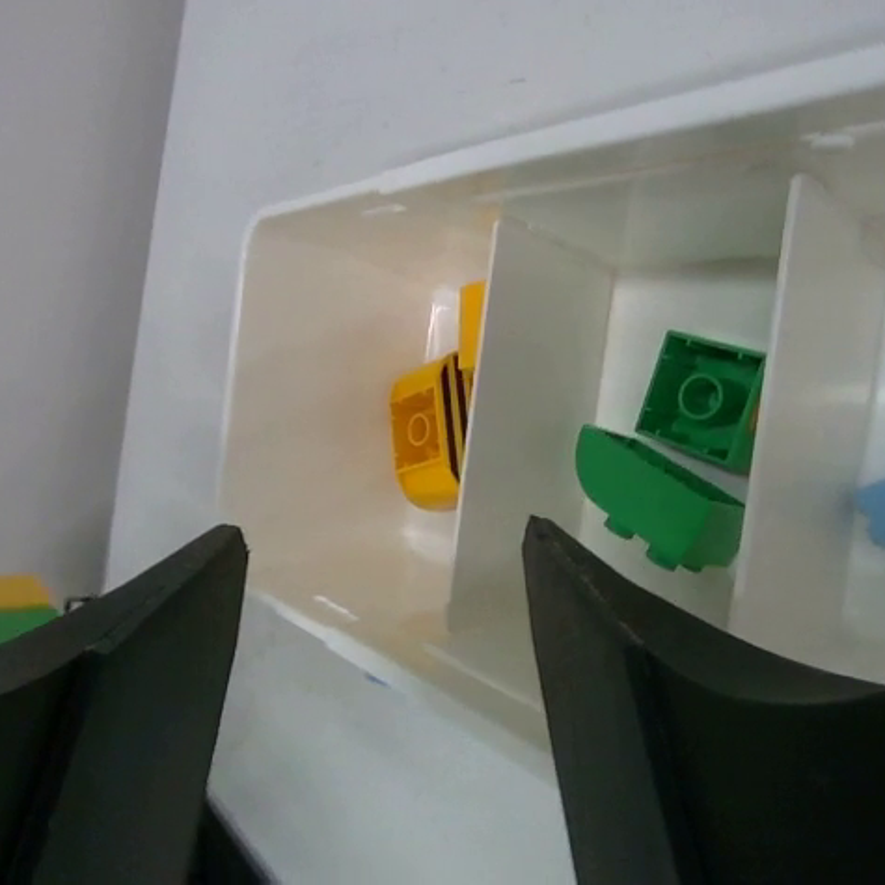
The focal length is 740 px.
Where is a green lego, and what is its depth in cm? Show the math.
Location: (686, 520)
Endpoints: (631, 537), (675, 464)
Size in pixels = √((675 - 631)² + (537 - 464)²) = 85 px
Physical size ≈ 2.4 cm
Depth = focal length × physical size / size in pixels = 740 × 2.4 / 85 = 20.9 cm
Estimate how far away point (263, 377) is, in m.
0.29
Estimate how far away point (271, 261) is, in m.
0.28
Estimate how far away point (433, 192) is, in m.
0.21
